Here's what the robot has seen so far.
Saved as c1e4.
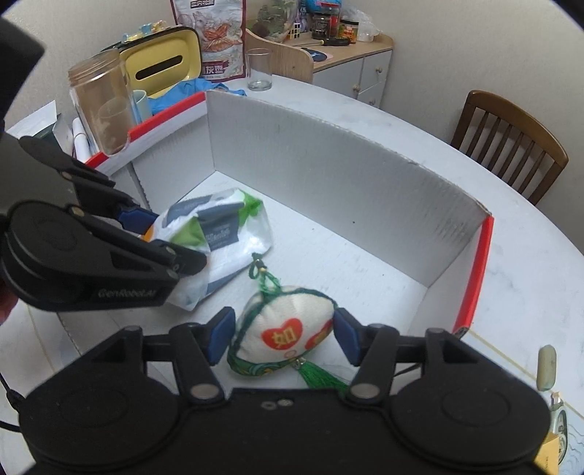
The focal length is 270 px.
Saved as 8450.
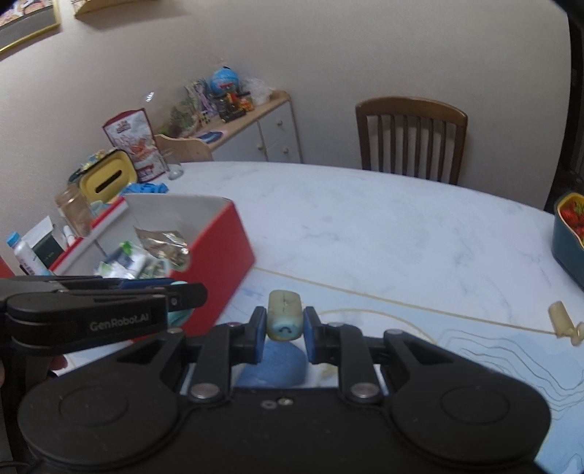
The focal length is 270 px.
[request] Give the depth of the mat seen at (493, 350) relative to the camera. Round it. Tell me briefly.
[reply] 23cm from the camera.
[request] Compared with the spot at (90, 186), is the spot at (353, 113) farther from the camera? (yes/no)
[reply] yes
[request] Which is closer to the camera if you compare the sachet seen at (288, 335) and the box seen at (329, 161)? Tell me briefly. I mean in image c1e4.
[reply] the sachet
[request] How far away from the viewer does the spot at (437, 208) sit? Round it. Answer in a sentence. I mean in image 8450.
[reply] It's roughly 42cm from the lens.
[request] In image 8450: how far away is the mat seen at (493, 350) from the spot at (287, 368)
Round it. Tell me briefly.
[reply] 24cm
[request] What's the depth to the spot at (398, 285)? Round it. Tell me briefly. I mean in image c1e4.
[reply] Maybe 24cm.
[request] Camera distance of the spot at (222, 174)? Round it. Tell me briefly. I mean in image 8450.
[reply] Approximately 67cm.
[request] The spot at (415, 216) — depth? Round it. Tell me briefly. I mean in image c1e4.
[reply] Roughly 19cm.
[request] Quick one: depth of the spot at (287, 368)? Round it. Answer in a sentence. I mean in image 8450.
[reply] I'd estimate 28cm.
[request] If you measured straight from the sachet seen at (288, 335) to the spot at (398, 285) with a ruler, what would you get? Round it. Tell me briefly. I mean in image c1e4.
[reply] Around 15cm.
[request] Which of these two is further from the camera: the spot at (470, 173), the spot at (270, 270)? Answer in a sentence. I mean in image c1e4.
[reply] It would be the spot at (470, 173).
